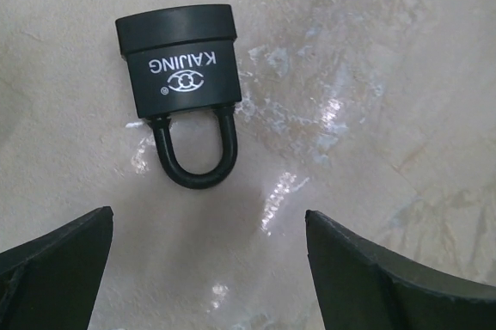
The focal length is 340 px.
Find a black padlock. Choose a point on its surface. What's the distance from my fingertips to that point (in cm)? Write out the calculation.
Where the fingertips would meet: pixel (207, 217), depth ≈ 14.8 cm
Black padlock: pixel (178, 49), depth ≈ 15.6 cm
Forward = object depth - fingertip depth = 15.6 - 14.8 = 0.8 cm
Right of the fingertips ≈ -1.4 cm
Down from the fingertips ≈ -7.7 cm
Straight-line distance = √(forward² + right² + down²) = √(0.8² + (-1.4)² + (-7.7)²) = 7.9 cm
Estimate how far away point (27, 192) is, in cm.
17.3
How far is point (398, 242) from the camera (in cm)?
20.4
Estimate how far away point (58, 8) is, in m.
0.174
